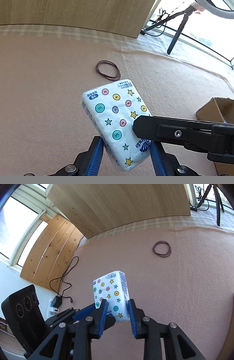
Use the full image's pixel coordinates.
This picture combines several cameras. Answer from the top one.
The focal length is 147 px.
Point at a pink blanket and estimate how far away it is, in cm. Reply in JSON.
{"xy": [18, 106], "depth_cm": 17.2}
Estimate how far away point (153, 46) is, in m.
0.45
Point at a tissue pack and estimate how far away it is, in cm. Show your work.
Location: (118, 127)
Edge pixels: (103, 85), (144, 159)
Span in pixels = sqrt((144 - 103)**2 + (159 - 85)**2) = 85 px
Physical span ~ 6.9 cm
Depth = focal length * physical span / span in pixels = 147 * 6.9 / 85 = 11.9 cm
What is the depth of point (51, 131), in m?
0.18
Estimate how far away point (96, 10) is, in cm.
32.2
